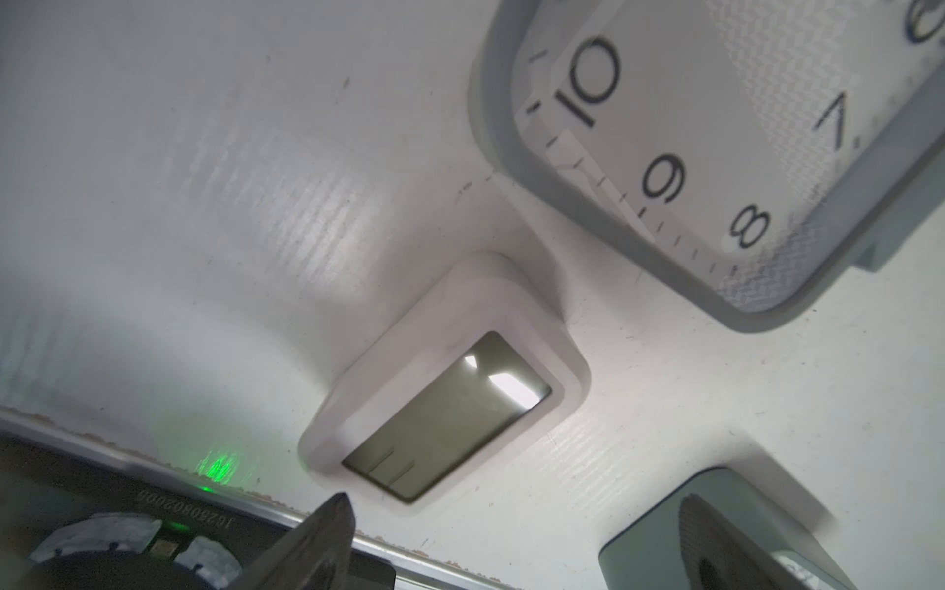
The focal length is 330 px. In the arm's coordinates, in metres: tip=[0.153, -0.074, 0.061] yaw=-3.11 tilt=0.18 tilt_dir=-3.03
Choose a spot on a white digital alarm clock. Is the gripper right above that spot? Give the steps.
White digital alarm clock: pixel (444, 403)
Going straight down, the gripper lands at: (478, 440)
Gap right in the image ≈ -0.010 m
Gap up in the image ≈ 0.015 m
Image right, in the arm's axes = (cos(yaw), sin(yaw)) = (cos(-3.11), sin(-3.11)) = (-1.000, -0.032)
Image up, in the arm's axes = (-sin(yaw), cos(yaw)) = (0.032, -1.000)
Move = gap right × image right + gap up × image up = -0.010 × (-1.000, -0.032) + 0.015 × (0.032, -1.000) = (0.010, -0.015) m
Target = tip + move = (0.153, -0.074) + (0.010, -0.015) = (0.163, -0.089) m
Length of the move = √(0.010² + (-0.015)²) = 0.018 m
Lined up (within 0.02 m)? 0.018 < 0.02, so yes
